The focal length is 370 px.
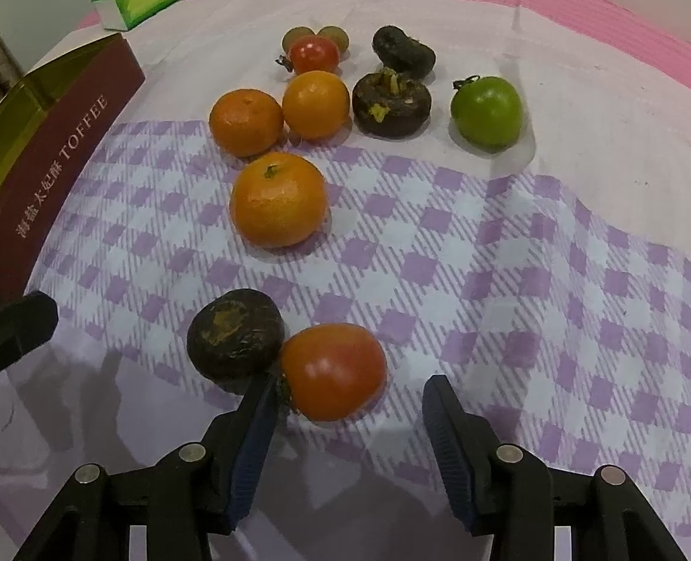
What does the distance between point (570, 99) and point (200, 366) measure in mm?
255

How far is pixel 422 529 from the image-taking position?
10.3 centimetres

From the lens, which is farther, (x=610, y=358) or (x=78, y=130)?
(x=78, y=130)

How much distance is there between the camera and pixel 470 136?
16.7 centimetres

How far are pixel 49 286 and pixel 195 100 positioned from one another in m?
0.151

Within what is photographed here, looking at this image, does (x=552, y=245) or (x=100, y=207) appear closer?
(x=552, y=245)

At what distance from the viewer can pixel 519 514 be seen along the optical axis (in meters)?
0.054

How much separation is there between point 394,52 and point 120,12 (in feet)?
1.248

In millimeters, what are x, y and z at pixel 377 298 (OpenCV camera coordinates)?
(12, 7, 142)

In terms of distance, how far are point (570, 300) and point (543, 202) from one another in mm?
43

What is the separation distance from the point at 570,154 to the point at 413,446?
0.169m

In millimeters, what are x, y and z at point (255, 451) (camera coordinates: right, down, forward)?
(-24, 44, 87)

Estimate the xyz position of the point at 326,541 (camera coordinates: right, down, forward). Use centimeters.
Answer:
(-0.7, 9.1, 10.4)

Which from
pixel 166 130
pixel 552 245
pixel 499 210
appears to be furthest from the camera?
pixel 166 130

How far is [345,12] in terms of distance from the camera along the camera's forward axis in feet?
0.836

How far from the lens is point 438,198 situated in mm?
160

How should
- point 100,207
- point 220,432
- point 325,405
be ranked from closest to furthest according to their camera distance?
point 220,432 < point 325,405 < point 100,207

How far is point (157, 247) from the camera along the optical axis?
162 millimetres

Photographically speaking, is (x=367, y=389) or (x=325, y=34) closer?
(x=367, y=389)

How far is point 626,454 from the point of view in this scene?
0.103m

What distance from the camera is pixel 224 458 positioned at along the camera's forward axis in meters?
0.074

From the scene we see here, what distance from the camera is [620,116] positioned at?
17.8 cm
